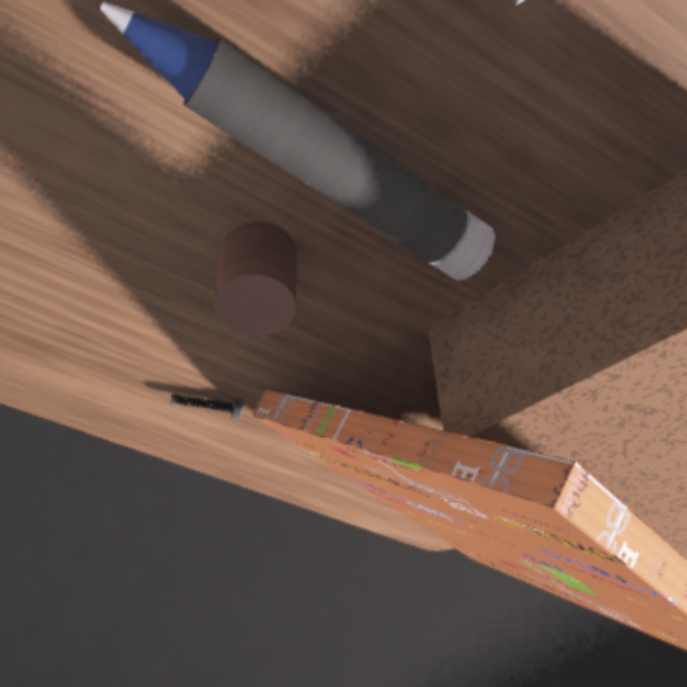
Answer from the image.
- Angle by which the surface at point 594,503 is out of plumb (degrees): 39
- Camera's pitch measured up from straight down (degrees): 44
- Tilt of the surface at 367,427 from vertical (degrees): 0
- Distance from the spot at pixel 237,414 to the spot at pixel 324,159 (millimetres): 123
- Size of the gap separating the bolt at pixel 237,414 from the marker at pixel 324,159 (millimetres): 99
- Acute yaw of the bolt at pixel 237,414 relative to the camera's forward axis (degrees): 73
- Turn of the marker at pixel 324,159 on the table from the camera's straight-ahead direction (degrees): 50
